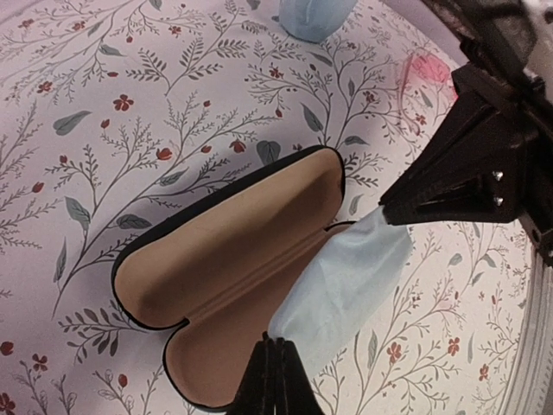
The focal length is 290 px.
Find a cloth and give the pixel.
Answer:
(341, 281)

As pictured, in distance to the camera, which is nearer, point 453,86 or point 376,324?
point 376,324

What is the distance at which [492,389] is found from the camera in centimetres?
20.5

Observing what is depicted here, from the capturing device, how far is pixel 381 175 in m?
0.254

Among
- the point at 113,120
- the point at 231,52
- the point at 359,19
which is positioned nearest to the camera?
the point at 113,120

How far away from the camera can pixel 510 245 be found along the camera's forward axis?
28.9cm

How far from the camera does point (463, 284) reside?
240 millimetres

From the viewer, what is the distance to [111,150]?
18.7 cm

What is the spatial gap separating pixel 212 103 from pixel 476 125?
0.190m

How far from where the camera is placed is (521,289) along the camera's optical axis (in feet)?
0.883

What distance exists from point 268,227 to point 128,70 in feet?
0.599

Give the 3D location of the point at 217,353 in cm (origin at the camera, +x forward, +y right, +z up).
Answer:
(14.5, -3.1, -8.2)

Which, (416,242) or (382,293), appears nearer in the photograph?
(382,293)

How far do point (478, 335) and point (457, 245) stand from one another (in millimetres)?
95

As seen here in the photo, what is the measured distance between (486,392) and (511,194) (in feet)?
0.774

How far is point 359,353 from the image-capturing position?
0.186m

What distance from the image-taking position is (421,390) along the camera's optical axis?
0.612 feet

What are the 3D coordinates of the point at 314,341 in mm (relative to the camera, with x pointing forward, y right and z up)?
(106, 16, -54)
